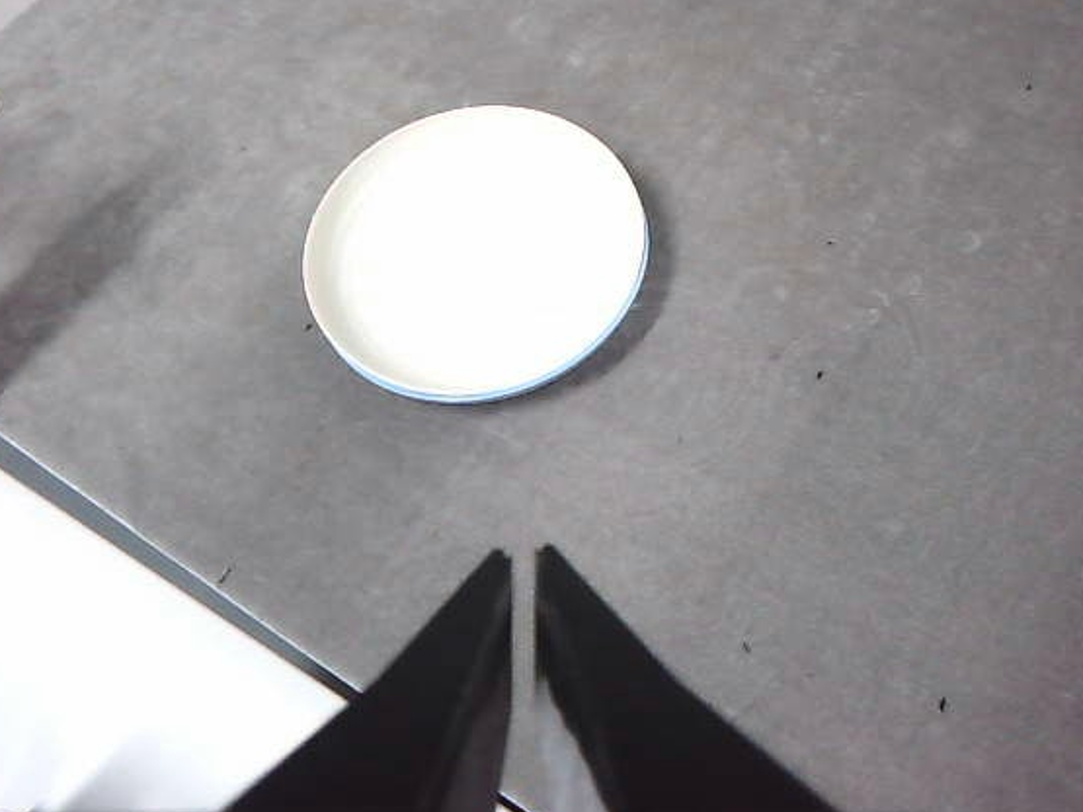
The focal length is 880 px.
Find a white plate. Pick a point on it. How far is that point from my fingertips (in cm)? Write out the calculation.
Where the fingertips would meet: at (526, 577), depth ≈ 12.3 cm
White plate: at (469, 244), depth ≈ 54.0 cm
Ahead = object depth - fingertip depth = 54.0 - 12.3 = 41.7 cm
Right of the fingertips ≈ -3.2 cm
Down from the fingertips ≈ -10.4 cm
Straight-line distance = sqrt(ahead^2 + right^2 + down^2) = sqrt(41.7^2 + (-3.2)^2 + (-10.4)^2) = 43.1 cm
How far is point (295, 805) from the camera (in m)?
0.07
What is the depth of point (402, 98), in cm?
63.6
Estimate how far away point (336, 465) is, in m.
0.49
